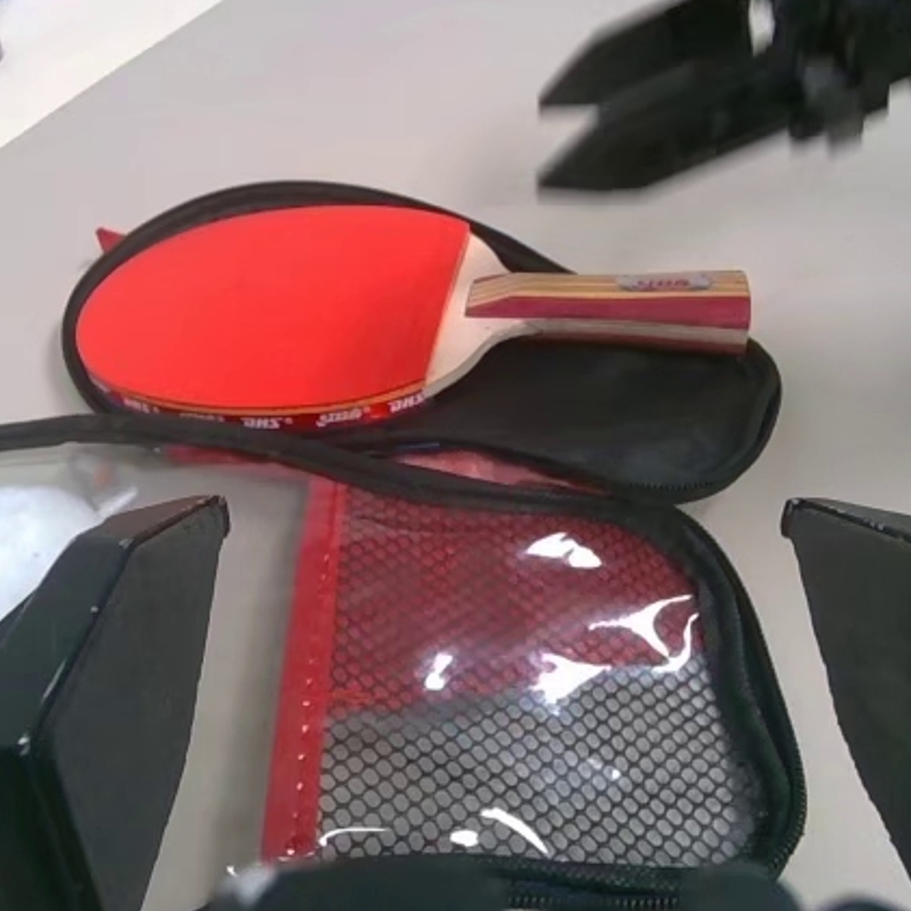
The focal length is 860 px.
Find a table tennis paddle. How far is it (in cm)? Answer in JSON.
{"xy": [234, 355], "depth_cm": 31.3}
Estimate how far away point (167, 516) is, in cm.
8.9
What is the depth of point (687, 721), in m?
0.210
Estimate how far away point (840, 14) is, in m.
0.206
